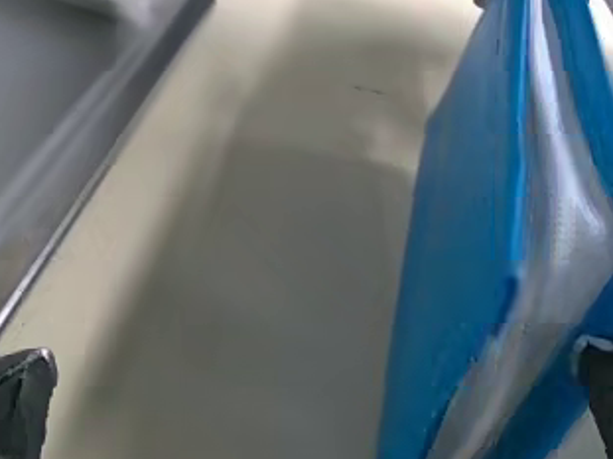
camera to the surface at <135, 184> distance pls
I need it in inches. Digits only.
9.4
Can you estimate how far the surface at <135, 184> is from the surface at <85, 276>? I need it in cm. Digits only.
4.9
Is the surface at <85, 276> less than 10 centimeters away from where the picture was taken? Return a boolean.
false
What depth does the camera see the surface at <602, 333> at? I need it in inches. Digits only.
4.3
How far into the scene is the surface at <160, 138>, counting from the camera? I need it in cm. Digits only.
26.6
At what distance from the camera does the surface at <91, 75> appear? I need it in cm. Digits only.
28.9
